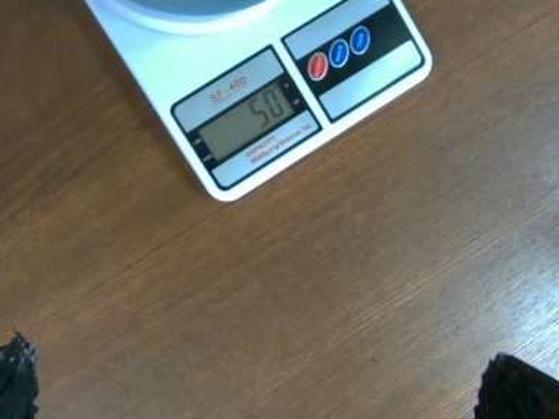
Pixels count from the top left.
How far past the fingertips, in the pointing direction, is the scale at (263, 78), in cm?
~20.2 cm.
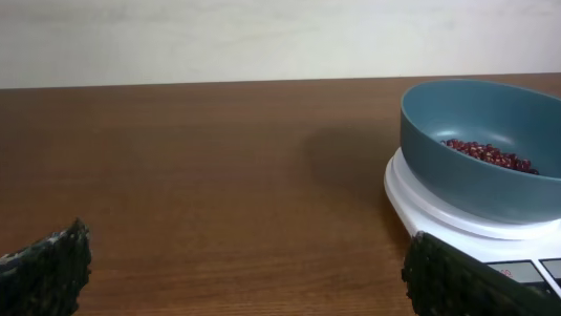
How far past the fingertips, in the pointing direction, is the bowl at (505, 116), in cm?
~25.2 cm.
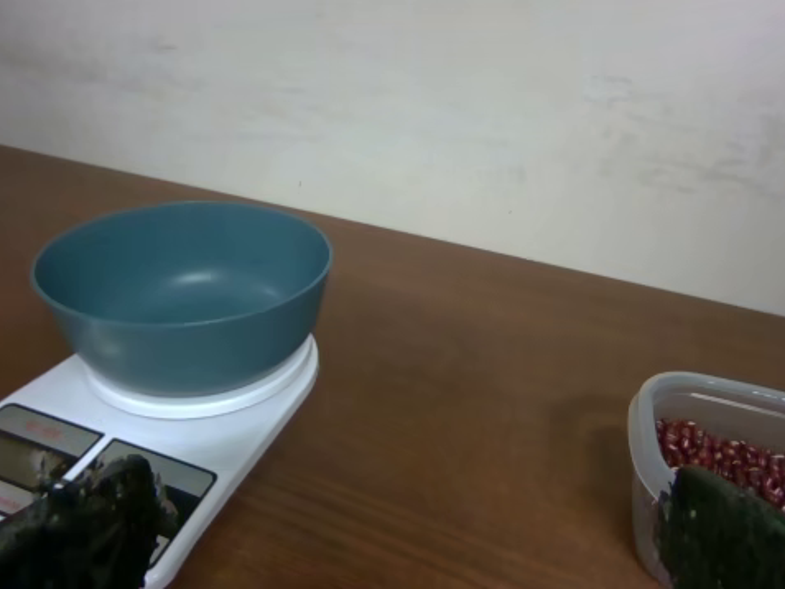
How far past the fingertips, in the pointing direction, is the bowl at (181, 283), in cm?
~28.8 cm.
